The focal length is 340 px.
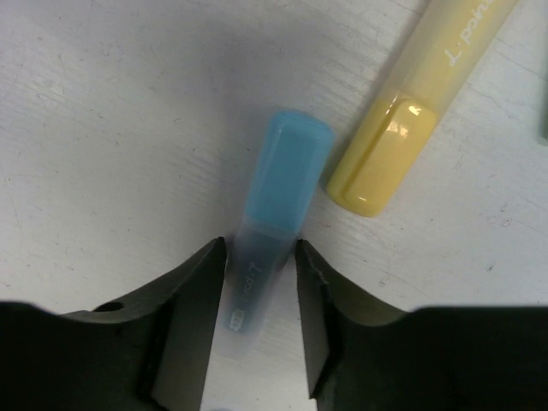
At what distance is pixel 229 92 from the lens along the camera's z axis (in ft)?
0.41

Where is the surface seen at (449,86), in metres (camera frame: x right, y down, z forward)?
(0.059, -0.041, 0.111)

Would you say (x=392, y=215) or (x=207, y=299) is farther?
(x=392, y=215)

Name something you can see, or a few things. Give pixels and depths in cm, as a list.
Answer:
- yellow highlighter (402,128): 11.2 cm
- blue highlighter (278,189): 12.6 cm

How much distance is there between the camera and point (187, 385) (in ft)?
0.29

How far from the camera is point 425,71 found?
11.0 cm

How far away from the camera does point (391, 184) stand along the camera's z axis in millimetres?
120

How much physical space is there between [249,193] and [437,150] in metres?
0.07

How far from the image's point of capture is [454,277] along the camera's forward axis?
15.2 centimetres

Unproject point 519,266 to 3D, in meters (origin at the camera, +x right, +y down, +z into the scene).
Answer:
(0.110, 0.025, 0.148)

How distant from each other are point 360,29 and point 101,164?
4.44 inches

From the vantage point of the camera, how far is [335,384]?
66mm

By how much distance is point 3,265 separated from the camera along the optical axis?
16.0cm

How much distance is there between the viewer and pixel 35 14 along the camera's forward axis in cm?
11.7

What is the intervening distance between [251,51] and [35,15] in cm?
7.7

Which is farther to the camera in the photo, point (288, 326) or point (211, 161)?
point (288, 326)

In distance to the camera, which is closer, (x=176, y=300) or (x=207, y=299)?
(x=176, y=300)

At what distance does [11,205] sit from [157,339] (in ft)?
0.41
